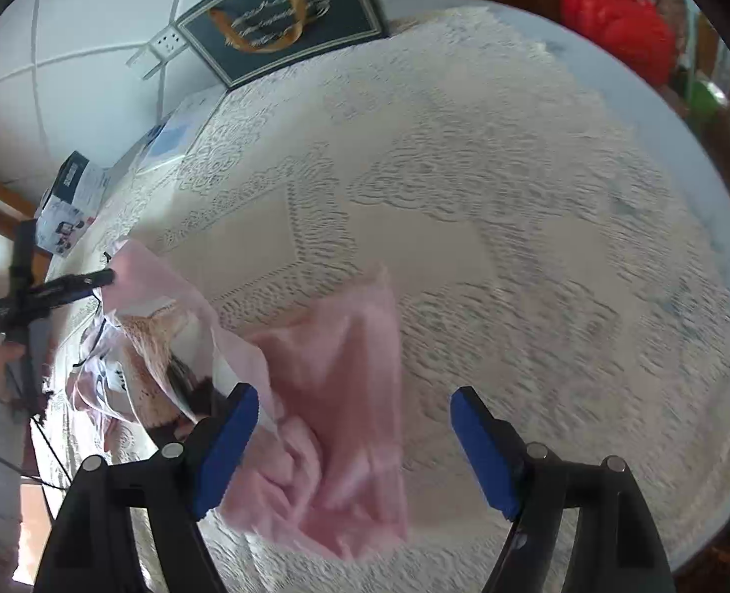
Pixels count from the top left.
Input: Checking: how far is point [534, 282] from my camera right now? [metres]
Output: Around 0.170 metres
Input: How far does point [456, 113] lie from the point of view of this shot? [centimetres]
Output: Around 23.1 centimetres
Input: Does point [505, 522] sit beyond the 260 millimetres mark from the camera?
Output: No
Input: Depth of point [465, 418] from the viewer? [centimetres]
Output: Around 9.8 centimetres
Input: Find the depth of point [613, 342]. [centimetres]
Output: Around 14.1 centimetres
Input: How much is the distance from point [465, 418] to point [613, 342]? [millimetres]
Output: Around 126 millimetres
